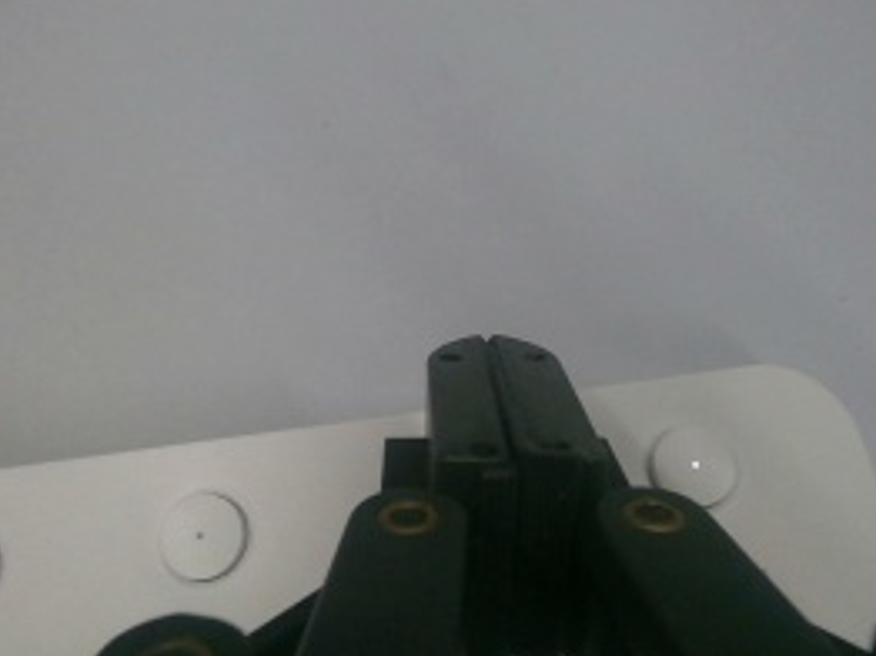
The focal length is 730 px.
(1) Find the distance between the round button seen at (x=202, y=527) and the camera. I need it in centimeters. Format: JSON
Solution: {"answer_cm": 12}
(2) Would the round button seen at (x=202, y=527) go between two walls 3 cm apart? Format: JSON
Solution: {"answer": true}
